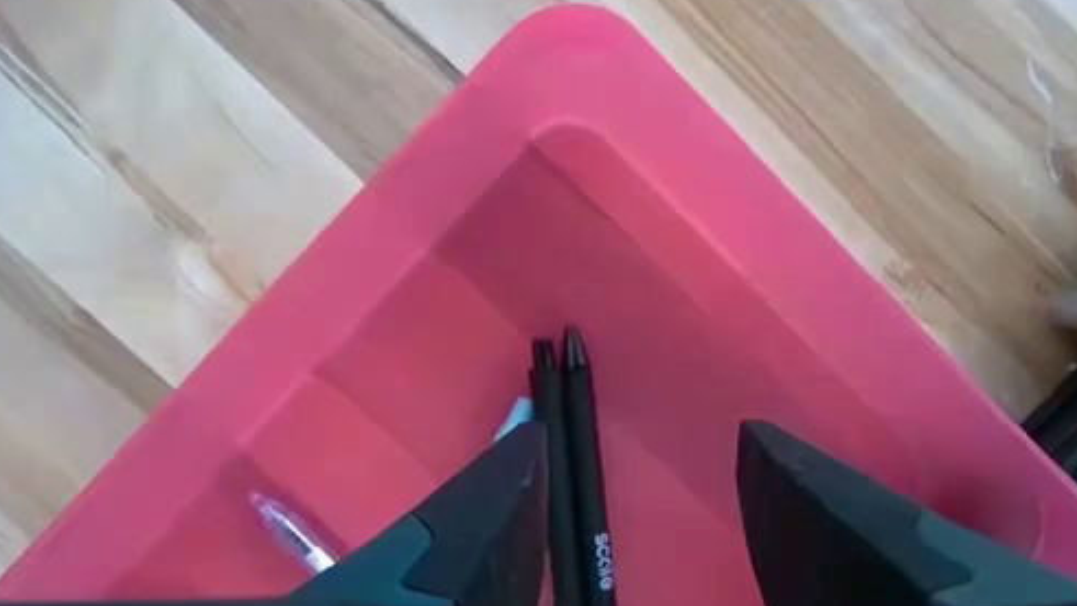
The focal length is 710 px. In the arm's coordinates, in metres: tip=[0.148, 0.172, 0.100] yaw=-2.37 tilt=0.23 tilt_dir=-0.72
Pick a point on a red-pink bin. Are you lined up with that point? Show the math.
Red-pink bin: at (593, 306)
Spot straight below the gripper: (625, 342)
Gap right in the picture ≈ -0.010 m
Gap up in the picture ≈ 0.011 m
Picture right, in the arm's axes = (cos(yaw), sin(yaw)) = (cos(-2.37), sin(-2.37)) = (-0.717, -0.697)
Picture up, in the arm's axes = (-sin(yaw), cos(yaw)) = (0.697, -0.717)
Move = gap right × picture right + gap up × picture up = -0.010 × (-0.717, -0.697) + 0.011 × (0.697, -0.717) = (0.015, -0.001) m
Target = tip + move = (0.148, 0.172) + (0.015, -0.001) = (0.163, 0.171) m
Distance to move = √(0.015² + (-0.001)²) = 0.015 m
Lined up (within 0.02 m)? 0.015 < 0.02, so yes
